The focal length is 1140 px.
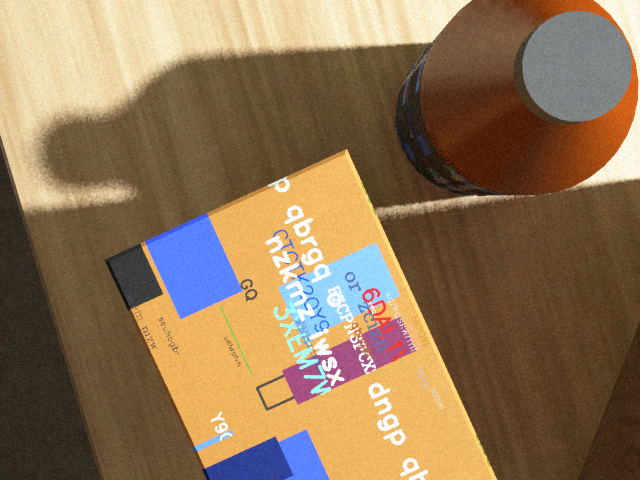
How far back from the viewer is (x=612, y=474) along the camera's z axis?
0.478 meters

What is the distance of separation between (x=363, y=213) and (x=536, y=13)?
0.475ft

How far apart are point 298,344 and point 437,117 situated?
0.159 m

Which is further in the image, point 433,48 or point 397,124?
point 397,124

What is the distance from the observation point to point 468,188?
1.397 ft

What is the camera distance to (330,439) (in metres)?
0.228

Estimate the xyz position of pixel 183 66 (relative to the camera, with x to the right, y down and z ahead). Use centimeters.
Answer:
(-6.1, -7.8, 51.1)

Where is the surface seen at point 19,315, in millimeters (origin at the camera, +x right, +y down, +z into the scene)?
(-293, 74, 1110)

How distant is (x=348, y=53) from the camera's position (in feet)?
1.677

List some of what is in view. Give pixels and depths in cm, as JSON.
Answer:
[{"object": "bottle", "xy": [518, 98], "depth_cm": 33.2}]

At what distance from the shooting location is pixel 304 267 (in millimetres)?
226

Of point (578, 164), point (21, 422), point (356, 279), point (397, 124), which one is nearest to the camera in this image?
point (356, 279)

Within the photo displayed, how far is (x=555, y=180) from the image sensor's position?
1.197ft

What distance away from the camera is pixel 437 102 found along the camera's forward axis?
1.200 ft

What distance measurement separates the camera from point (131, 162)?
0.512m

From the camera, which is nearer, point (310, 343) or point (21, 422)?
point (310, 343)

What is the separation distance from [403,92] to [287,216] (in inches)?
9.83

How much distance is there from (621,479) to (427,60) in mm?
200
